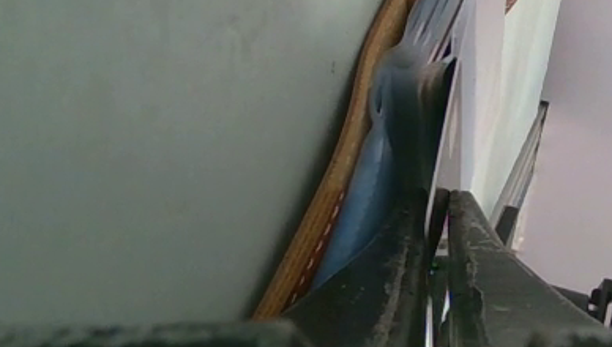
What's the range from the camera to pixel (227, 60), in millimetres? 81 millimetres
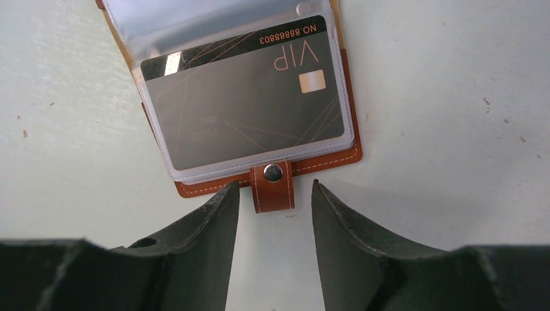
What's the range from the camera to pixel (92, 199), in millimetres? 163 millimetres
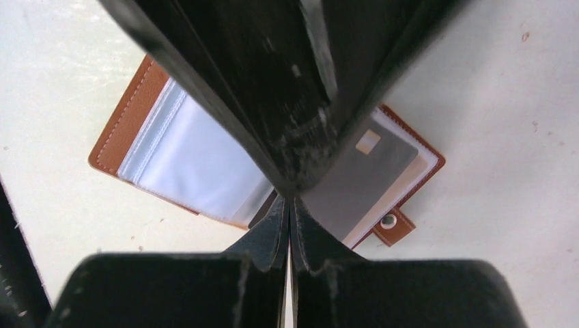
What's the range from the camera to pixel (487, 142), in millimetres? 175 millimetres
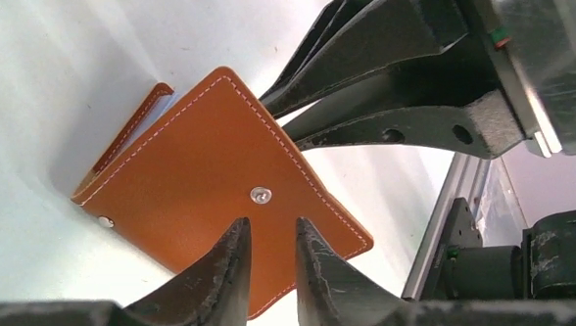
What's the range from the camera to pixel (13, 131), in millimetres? 156 millimetres
